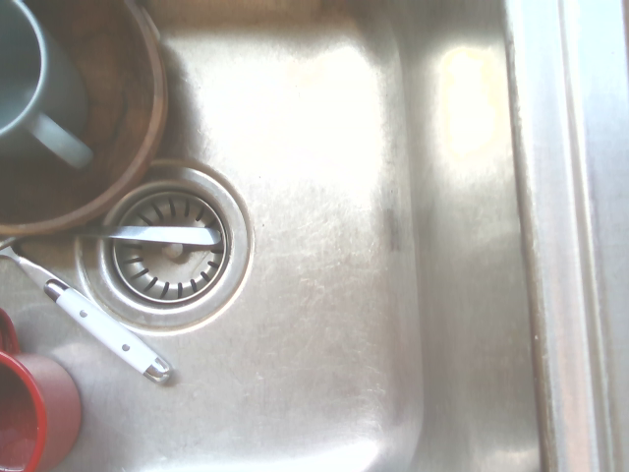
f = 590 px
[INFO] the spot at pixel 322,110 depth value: 0.423 m.
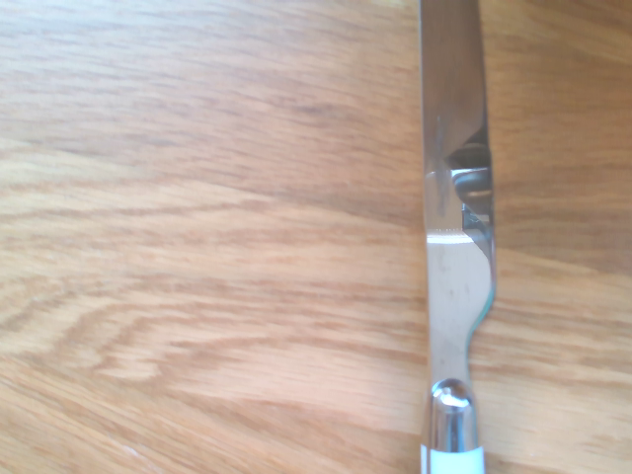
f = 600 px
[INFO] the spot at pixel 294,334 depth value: 0.146 m.
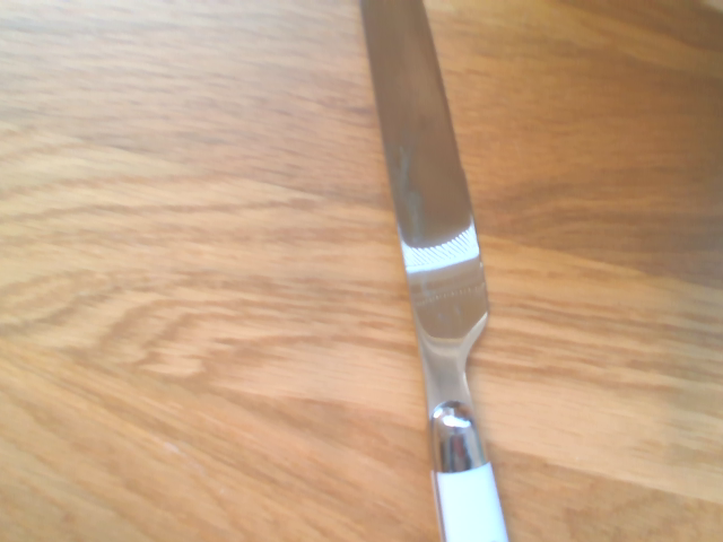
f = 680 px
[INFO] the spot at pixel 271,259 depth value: 0.165 m.
